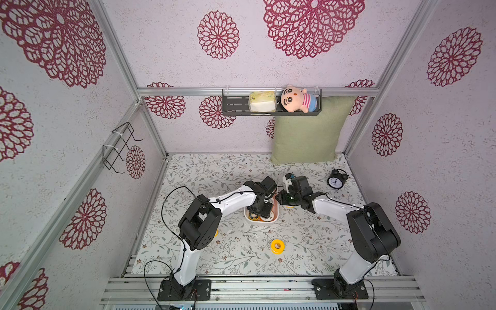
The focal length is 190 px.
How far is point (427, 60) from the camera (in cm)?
72.2
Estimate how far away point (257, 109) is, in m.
0.921
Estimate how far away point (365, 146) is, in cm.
110.9
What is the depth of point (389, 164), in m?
0.918
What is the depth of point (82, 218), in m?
0.658
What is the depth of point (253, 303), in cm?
73.1
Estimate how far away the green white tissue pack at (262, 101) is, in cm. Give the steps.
Opposite edges: (249, 101), (276, 101)
Actual size ≈ 13.1 cm
Apparent size = 276 - 249 = 27 px
Distance from the camera = focal length × actual size / apparent size = 190 × 13.1 / 27 = 92.2 cm
